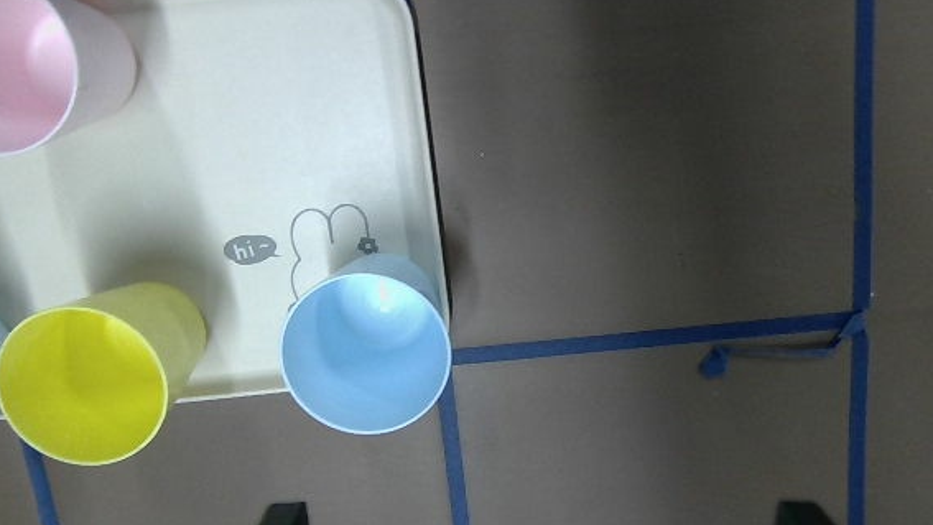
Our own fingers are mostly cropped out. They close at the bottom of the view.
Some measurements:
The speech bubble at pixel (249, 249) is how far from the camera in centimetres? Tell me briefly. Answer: That's 36.2 cm.
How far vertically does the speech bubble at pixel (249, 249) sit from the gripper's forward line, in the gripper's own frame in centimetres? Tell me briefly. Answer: I'd say 3.2 cm up.
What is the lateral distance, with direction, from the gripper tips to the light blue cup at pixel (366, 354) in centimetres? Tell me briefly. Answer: Close to 7.3 cm left.
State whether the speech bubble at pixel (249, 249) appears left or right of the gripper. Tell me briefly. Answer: My answer: left.
